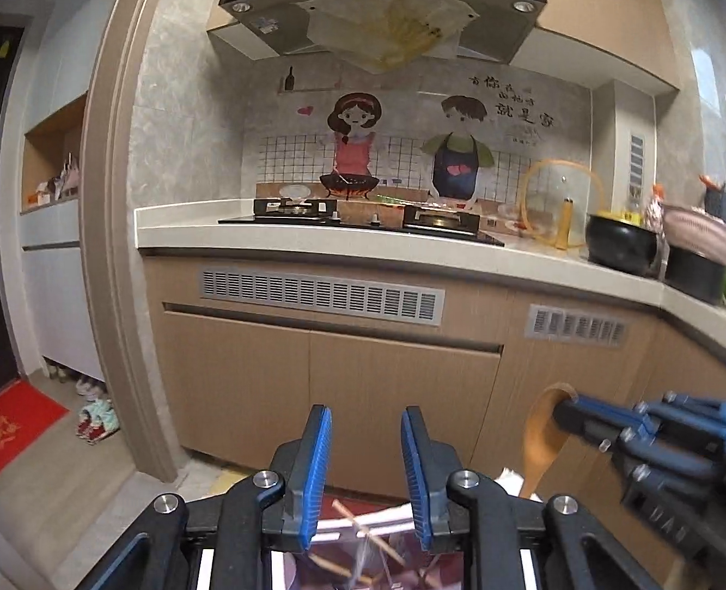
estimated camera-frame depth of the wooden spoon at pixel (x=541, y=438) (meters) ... 0.158
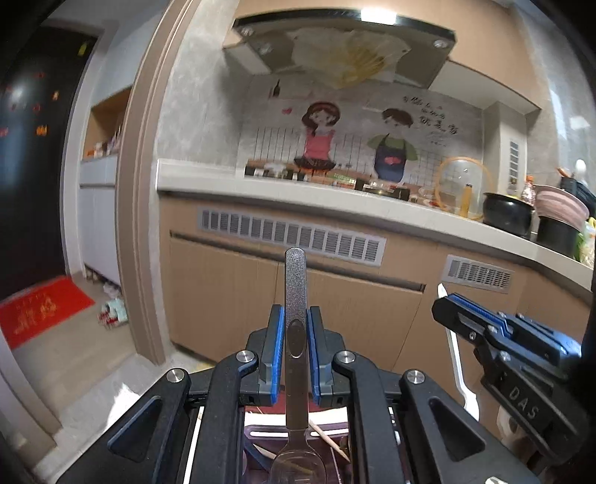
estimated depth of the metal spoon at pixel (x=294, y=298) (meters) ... 0.119
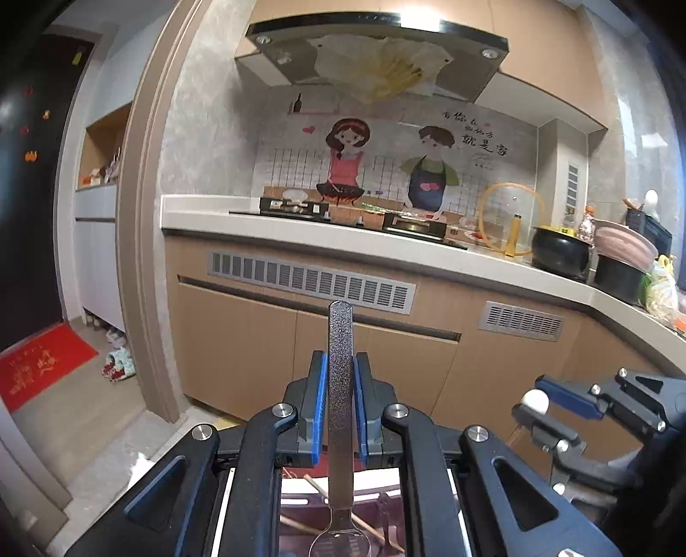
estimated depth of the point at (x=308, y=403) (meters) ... 0.082
